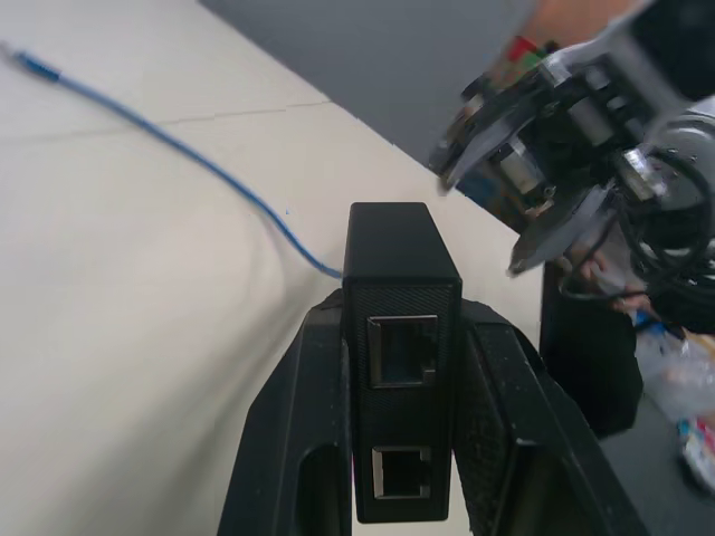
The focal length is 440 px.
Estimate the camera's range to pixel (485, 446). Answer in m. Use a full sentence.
Pixel (485, 446) is at a depth of 0.064m.
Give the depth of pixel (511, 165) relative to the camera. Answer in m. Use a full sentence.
Pixel (511, 165) has a depth from the camera of 0.184m.
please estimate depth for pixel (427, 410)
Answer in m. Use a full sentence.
Along the camera's viewing axis, pixel (427, 410) is 0.077m out.
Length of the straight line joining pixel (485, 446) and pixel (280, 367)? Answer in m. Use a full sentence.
The vector from pixel (485, 446) to pixel (280, 367) has a length of 0.033m.
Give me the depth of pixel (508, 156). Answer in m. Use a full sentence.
Measured from the camera, pixel (508, 156) is 0.182m away.
